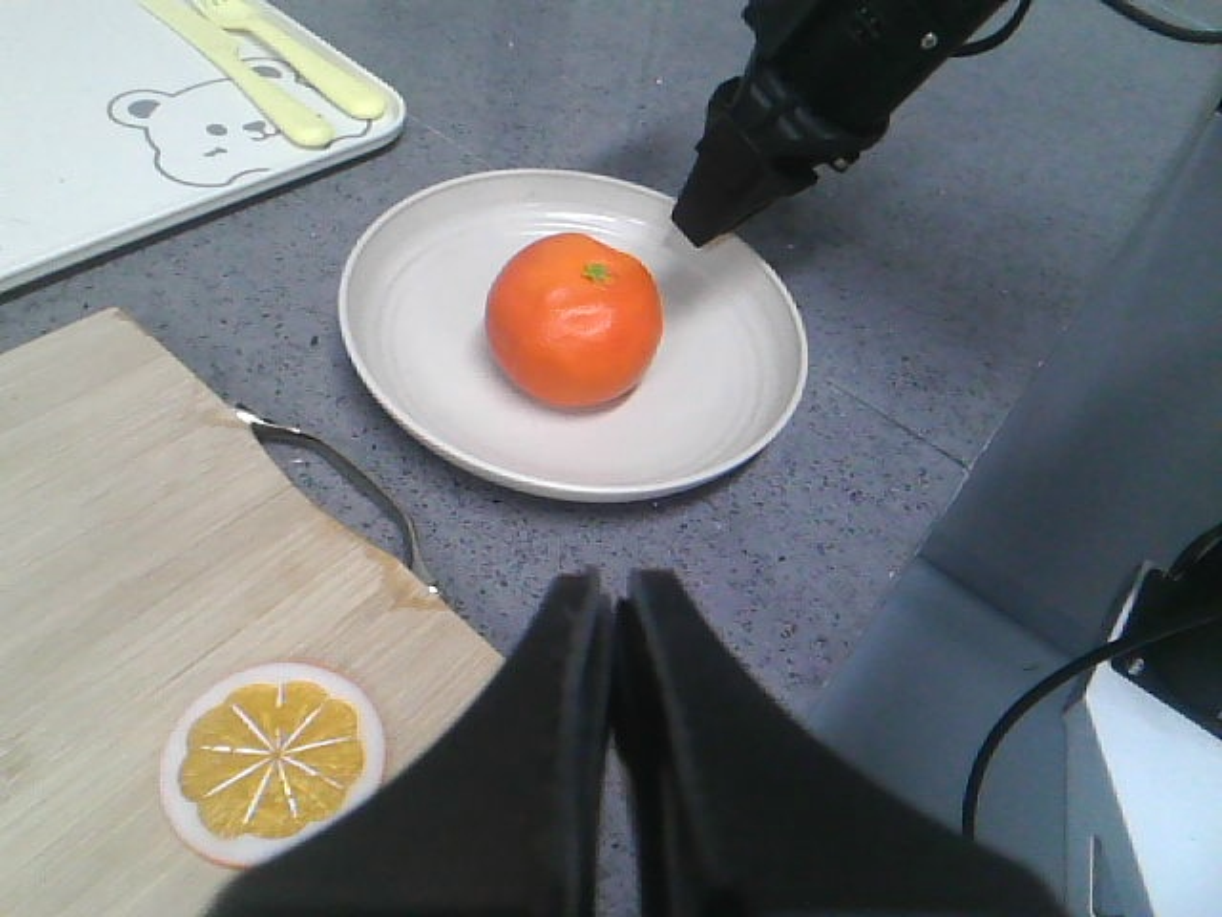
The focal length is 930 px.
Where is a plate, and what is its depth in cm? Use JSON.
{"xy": [718, 392], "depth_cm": 41.2}
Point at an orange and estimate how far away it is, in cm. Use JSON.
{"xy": [575, 304], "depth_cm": 35.6}
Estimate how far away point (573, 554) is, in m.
0.342
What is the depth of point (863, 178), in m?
0.560
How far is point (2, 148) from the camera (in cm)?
43.2
